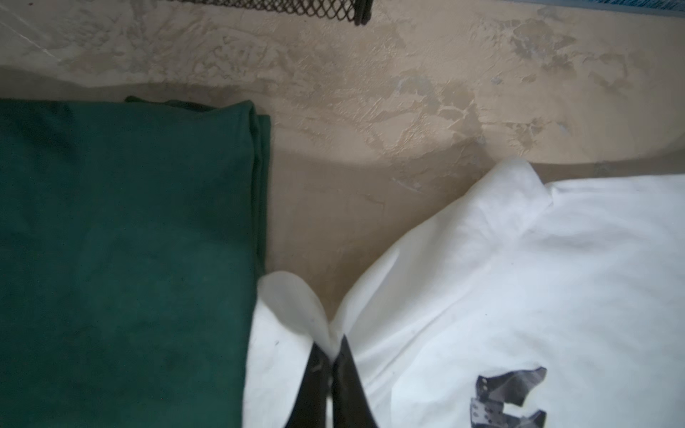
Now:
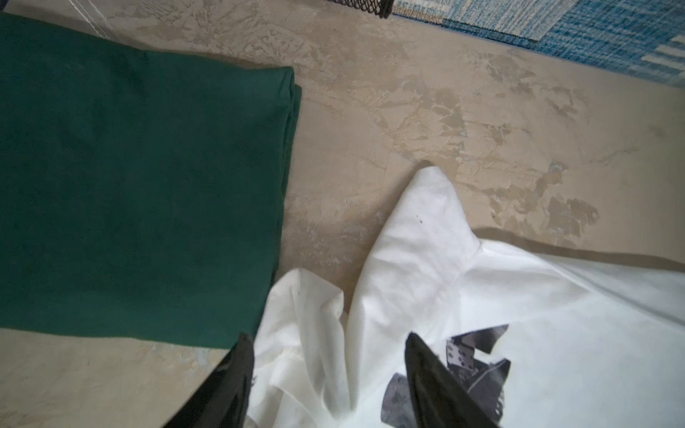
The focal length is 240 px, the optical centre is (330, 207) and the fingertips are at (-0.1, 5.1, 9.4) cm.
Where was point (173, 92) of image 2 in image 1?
[108, 154]
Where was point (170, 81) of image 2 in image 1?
[101, 140]
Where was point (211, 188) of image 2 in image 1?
[172, 272]
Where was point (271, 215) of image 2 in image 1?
[246, 300]
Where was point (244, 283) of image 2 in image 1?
[225, 383]
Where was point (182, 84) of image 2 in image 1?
[116, 143]
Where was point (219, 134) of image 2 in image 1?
[172, 203]
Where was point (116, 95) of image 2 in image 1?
[39, 169]
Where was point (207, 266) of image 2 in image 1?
[180, 368]
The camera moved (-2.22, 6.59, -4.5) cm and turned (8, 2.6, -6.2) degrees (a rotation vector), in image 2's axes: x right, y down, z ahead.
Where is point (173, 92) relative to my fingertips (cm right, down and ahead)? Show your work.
Same point in image 1: (108, 154)
Lens distortion: small
Corrected for the turn = (108, 154) rotated by (-8, -2.6, 6.2) degrees = (99, 162)
Disparity in x = 99 - 173 = -74 px
Pixels from centre = 99 - 330 = -231 px
Depth = (focal length * move right - pixels from centre * move ahead) / disparity = (240 * (-2.22) - (-231) * (-4.5)) / (-74) = (-532.8 - 1039.5) / (-74) = -1572.3 / (-74) = 21.2 cm
Right of the camera ~ -13.8 cm
Down from the camera ~ -9.5 cm
Offset = (right, down, depth) - fingertips = (-13.8, -9.5, 21.2) - (-0.1, 5.1, 9.4) = (-13.7, -14.6, 11.8) cm
Between the fingers? no
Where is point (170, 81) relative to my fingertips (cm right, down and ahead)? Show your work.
Same point in image 1: (101, 140)
Lens distortion: small
Corrected for the turn = (101, 140) rotated by (-8, -2.6, 6.2) degrees = (95, 148)
Disparity in x = 95 - 170 = -75 px
Pixels from centre = 95 - 330 = -235 px
Depth = (focal length * move right - pixels from centre * move ahead) / disparity = (240 * (-2.22) - (-235) * (-4.5)) / (-75) = (-532.8 - 1057.5) / (-75) = -1590.3 / (-75) = 21.2 cm
Right of the camera ~ -14.1 cm
Down from the camera ~ -10.4 cm
Offset = (right, down, depth) - fingertips = (-14.1, -10.4, 21.2) - (-0.1, 5.1, 9.4) = (-14.0, -15.5, 11.8) cm
Between the fingers? no
